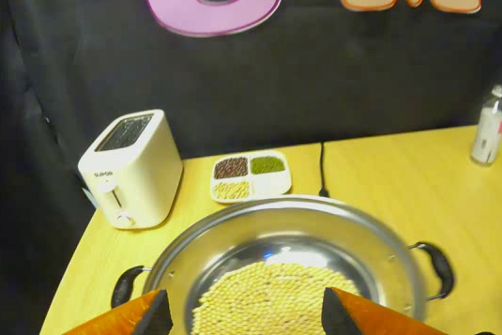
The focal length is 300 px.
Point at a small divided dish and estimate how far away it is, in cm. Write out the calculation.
Pixel: (251, 175)
Endpoints: (210, 182), (289, 171)
Size in pixels = √((289 − 210)² + (182 − 171)²) = 80 px
True size ≈ 15.2 cm
Depth = focal length × true size / size in pixels = 300 × 15.2 / 80 = 57.0 cm
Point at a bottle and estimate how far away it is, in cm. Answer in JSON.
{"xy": [493, 116], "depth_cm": 41.7}
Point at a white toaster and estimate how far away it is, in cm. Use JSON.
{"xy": [130, 163], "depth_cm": 42.4}
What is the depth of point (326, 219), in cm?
33.8
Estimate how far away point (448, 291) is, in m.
0.291
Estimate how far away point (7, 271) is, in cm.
47.7
